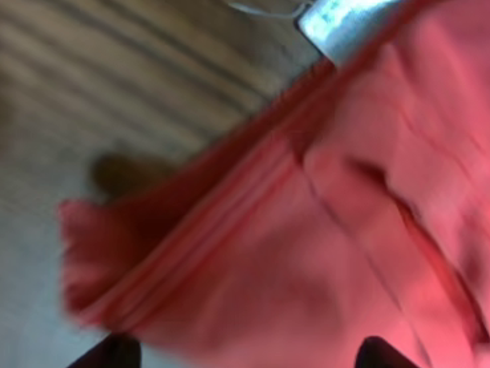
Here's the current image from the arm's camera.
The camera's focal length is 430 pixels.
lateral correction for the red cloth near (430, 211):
Right
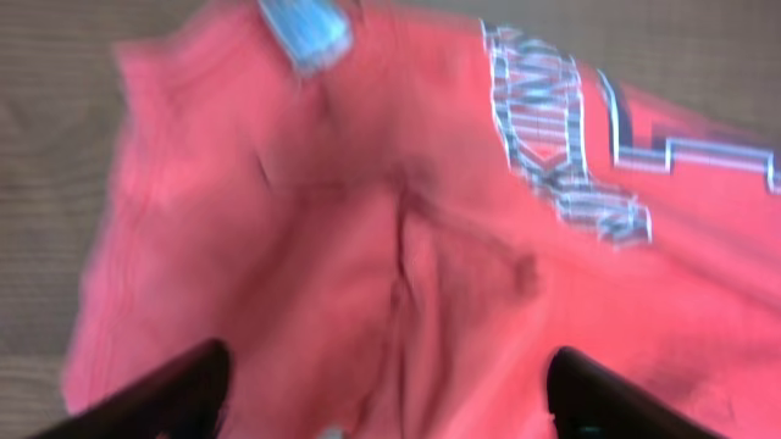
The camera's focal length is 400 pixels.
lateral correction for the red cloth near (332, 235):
Left
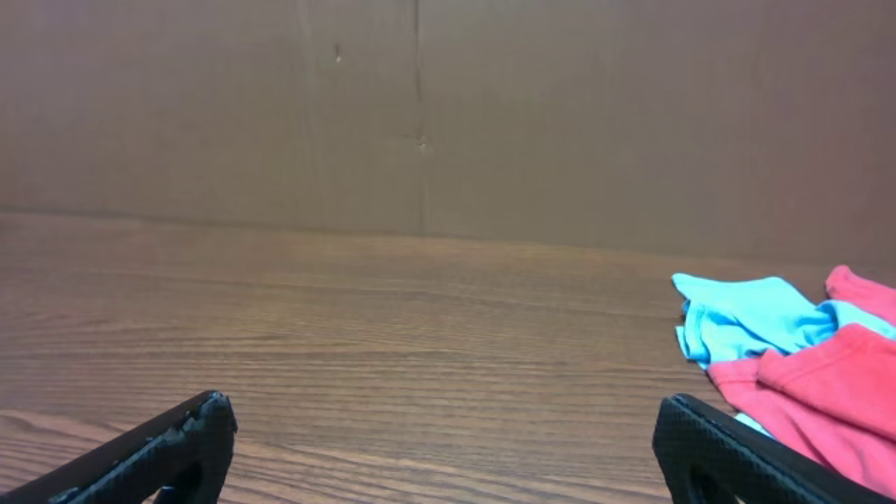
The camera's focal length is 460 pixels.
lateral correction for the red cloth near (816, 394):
Right
